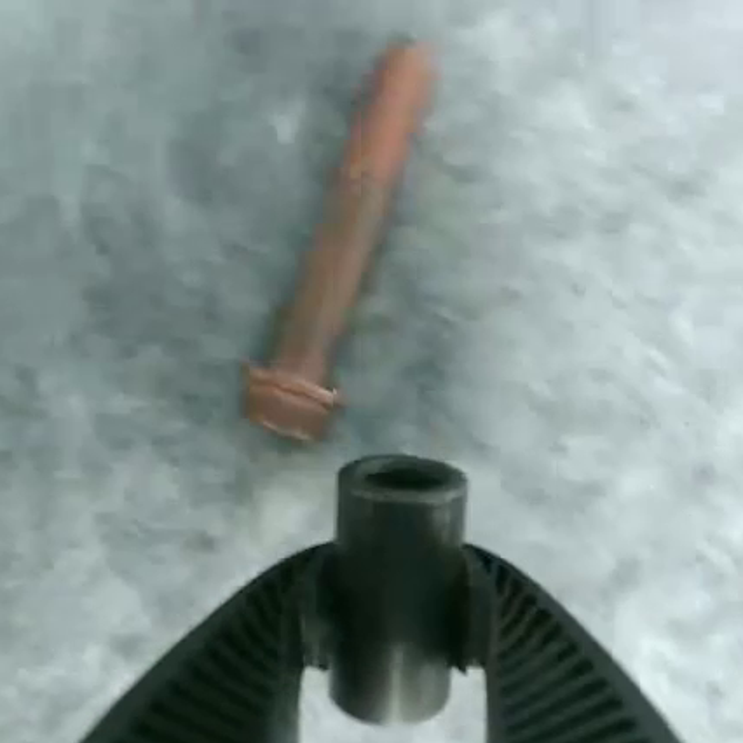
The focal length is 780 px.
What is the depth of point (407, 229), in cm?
14.7
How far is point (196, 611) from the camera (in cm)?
14.3
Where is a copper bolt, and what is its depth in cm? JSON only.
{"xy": [339, 246], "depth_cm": 13.7}
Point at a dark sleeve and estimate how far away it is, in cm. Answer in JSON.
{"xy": [398, 524], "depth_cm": 10.7}
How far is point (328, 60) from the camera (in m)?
0.144
